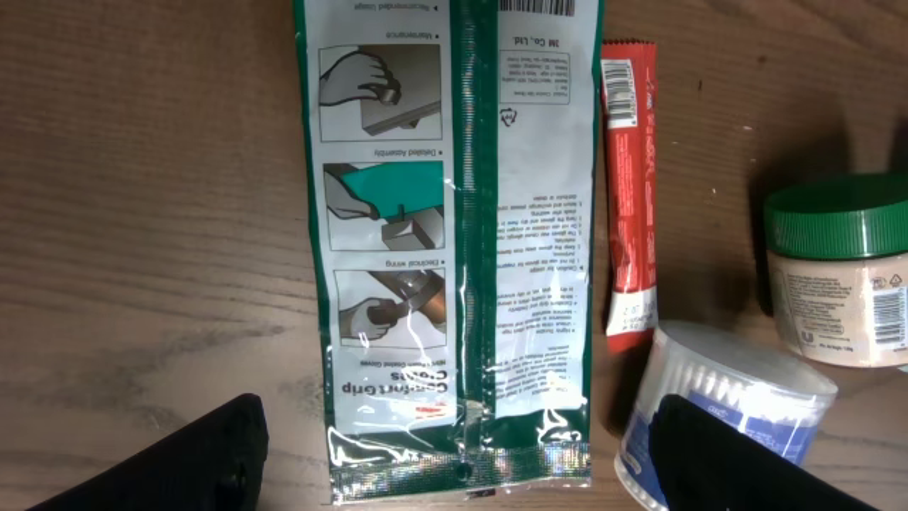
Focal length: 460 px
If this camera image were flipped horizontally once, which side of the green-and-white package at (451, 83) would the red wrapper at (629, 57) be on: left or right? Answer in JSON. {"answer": "left"}
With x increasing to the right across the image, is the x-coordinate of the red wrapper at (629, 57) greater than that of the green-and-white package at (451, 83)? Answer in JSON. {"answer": "yes"}
